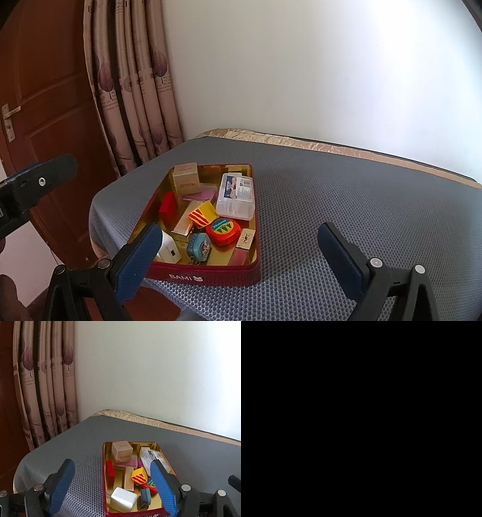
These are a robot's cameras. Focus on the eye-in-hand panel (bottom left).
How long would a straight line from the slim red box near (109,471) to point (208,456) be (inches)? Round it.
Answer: About 16 in apart.
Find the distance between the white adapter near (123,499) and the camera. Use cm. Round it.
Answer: That's 23 cm.
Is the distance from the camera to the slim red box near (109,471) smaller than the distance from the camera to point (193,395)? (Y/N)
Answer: Y
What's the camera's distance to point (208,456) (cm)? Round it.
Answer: About 44 cm.
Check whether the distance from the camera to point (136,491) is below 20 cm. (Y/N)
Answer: N
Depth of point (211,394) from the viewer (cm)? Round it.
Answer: 58 cm from the camera.
